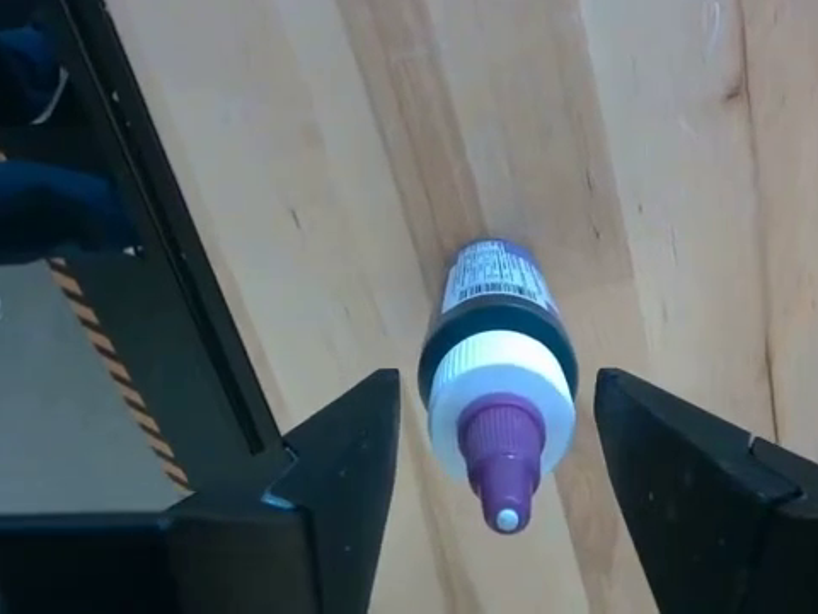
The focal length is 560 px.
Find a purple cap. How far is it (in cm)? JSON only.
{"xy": [500, 423], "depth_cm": 8.9}
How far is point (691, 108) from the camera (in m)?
0.169
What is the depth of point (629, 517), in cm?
9.4
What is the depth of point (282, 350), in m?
0.198
